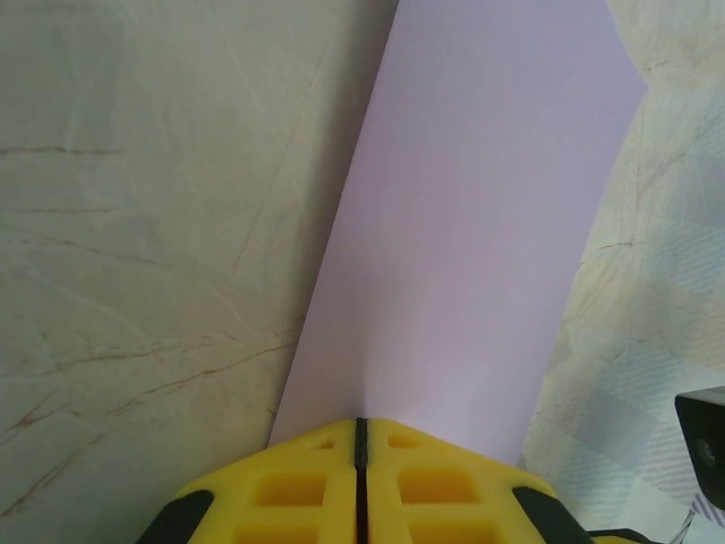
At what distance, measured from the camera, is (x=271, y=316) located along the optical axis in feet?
0.234

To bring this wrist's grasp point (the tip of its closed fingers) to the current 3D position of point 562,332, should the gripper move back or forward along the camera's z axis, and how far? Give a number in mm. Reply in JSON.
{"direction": "forward", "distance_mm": 49}

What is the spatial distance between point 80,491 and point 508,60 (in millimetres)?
103

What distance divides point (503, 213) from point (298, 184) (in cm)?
5.5

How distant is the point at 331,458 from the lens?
0.072m

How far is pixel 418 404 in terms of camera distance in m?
0.104

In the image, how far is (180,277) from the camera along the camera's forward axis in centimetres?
6.0

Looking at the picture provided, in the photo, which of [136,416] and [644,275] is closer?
[136,416]

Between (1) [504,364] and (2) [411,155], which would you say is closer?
(2) [411,155]

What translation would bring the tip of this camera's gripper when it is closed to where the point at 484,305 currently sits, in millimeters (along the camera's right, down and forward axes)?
(31, -27, 16)

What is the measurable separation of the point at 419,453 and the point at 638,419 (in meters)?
0.224

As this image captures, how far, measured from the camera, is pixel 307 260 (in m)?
0.072

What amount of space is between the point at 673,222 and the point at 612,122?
0.272 ft

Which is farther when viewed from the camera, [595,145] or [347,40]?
[595,145]

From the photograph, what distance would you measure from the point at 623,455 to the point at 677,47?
0.678ft

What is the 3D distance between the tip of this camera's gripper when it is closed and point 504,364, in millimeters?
52

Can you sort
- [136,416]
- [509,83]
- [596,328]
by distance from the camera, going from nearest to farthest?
[136,416]
[509,83]
[596,328]

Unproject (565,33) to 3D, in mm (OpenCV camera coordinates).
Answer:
(46, -52, 96)

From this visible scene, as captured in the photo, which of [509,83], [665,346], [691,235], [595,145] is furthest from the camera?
[665,346]

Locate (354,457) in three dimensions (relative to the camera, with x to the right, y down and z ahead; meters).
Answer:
(0.000, 0.030, 0.072)

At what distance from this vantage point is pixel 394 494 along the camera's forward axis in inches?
2.45

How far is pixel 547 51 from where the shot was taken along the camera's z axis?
9.4 centimetres

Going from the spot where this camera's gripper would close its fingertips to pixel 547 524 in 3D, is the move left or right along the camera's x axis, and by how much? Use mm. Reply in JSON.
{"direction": "right", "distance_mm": 23}

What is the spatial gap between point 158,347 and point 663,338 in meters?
0.241

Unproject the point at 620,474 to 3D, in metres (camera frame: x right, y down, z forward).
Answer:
(0.150, 0.114, 0.250)

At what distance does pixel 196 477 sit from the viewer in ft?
0.235

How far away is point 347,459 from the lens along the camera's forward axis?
7.1 cm
